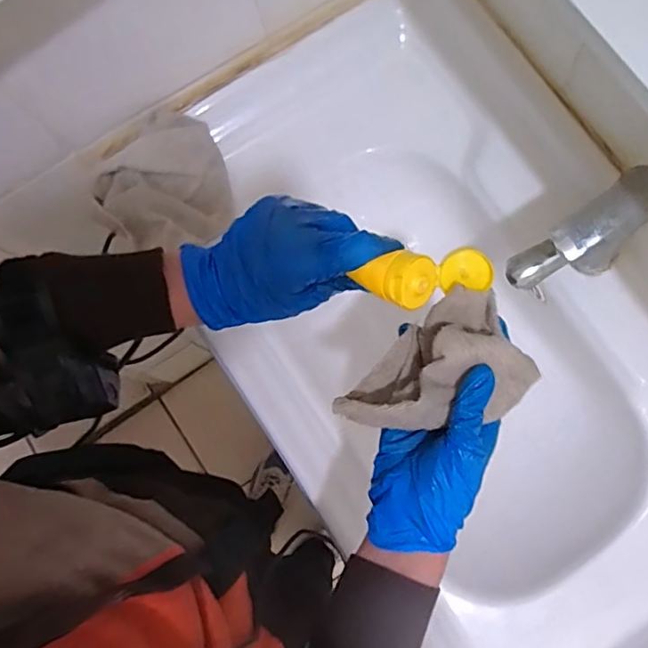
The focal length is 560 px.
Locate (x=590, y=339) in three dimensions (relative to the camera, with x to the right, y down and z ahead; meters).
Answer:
(0.324, 0.019, 0.632)

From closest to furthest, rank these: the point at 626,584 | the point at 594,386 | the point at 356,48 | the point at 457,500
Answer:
the point at 457,500 < the point at 626,584 < the point at 594,386 < the point at 356,48

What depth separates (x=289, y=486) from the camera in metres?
1.40

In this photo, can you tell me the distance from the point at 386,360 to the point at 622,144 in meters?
0.37

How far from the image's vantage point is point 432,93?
2.298ft

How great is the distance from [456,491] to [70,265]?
11.43 inches

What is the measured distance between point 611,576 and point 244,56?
2.413 ft

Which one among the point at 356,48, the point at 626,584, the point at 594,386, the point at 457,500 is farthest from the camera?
the point at 356,48

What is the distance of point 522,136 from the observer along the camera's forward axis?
0.66 meters

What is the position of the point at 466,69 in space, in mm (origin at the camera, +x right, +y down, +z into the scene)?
(183, -319, 685)

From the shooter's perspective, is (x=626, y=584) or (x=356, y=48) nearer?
(x=626, y=584)

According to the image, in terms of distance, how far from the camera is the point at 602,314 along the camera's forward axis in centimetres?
61.7

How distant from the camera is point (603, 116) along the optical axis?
1.835ft

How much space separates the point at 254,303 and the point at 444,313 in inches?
5.10

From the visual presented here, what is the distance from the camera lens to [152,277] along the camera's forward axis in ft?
1.30

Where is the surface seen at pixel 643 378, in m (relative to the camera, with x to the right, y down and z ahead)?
(0.376, 0.064, 0.603)

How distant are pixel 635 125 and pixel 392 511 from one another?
45.9 cm

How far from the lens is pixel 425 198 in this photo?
2.282 feet

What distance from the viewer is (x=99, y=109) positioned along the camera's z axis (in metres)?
0.66

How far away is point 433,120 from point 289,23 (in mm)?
207

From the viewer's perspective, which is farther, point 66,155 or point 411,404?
point 66,155

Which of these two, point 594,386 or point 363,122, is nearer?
point 594,386

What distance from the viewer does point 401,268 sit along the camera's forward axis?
346mm
